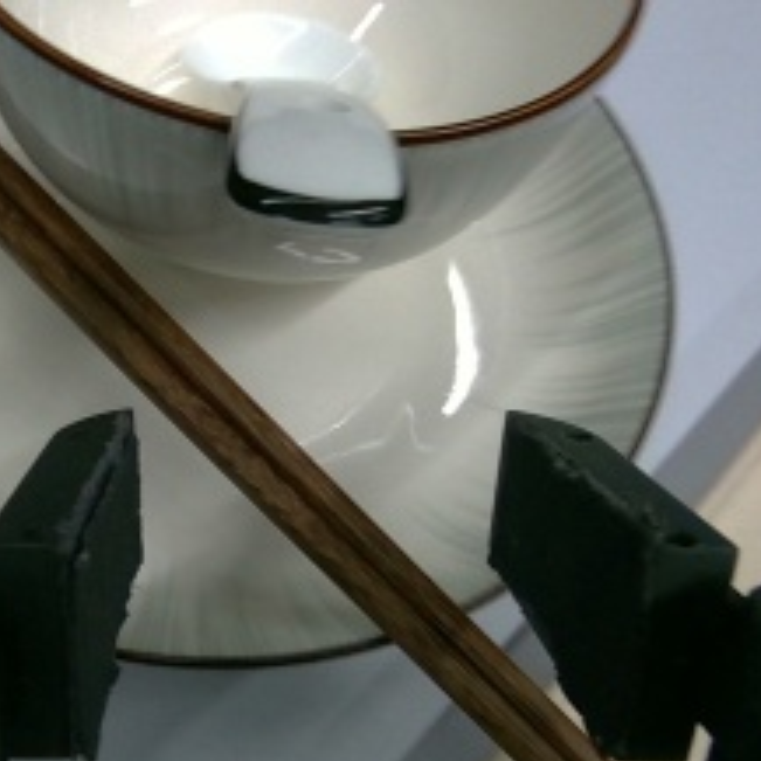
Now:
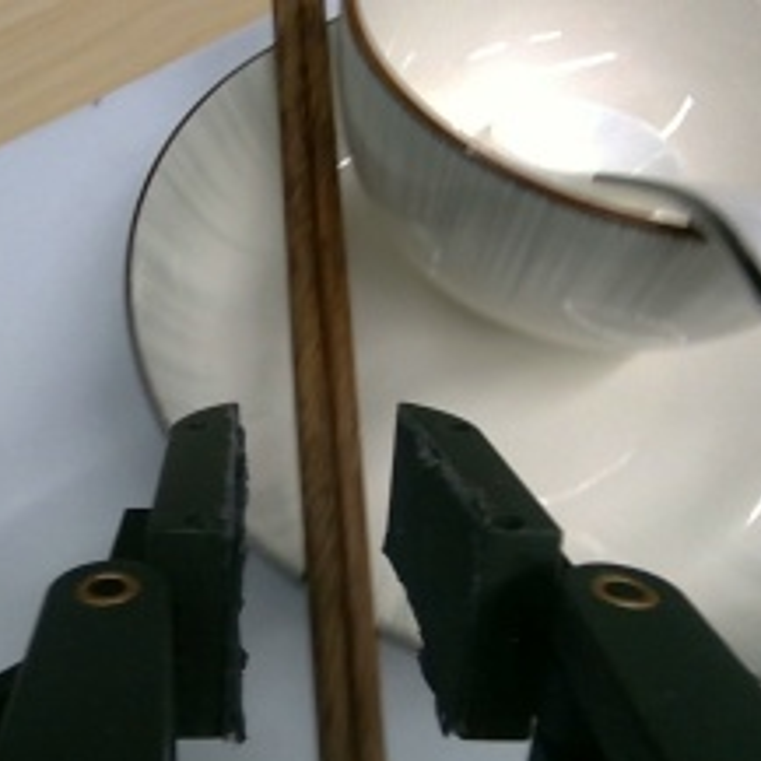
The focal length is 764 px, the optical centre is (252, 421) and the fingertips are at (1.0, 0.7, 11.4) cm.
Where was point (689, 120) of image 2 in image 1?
[380, 19]
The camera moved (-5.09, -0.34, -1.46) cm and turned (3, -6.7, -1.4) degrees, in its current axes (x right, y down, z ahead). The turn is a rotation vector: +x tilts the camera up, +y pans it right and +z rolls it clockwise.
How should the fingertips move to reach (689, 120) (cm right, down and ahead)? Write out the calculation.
Same point in image 1: (380, 19)
Lens distortion: small
With the camera's turn undone = (380, 19) rotated by (-3, 6.7, 1.4) degrees = (479, 63)
Parallax in x = 479 - 689 = -210 px
Pixels from centre = 479 - 252 = 227 px
Depth = (focal length · move right - pixels from centre · move ahead) / parallax = (764 · (-5.09) - 227 · (-1.46)) / (-210) = (-3888.76 - (-331.42)) / (-210) = -3557.34 / (-210) = 16.9 cm
Right of the camera = (x - centre x) · depth / focal length = (689 - 252) · 16.9 / 764 = 9.7 cm
Down from the camera = (y - centre y) · depth / focal length = (120 - 421) · 16.9 / 764 = -6.7 cm
From the fingertips = (right, down, depth) - fingertips = (9.7, -6.7, 16.9) - (1.0, 0.7, 11.4) = (8.7, -7.4, 5.5) cm
Would the fingertips close on that exact spot? no
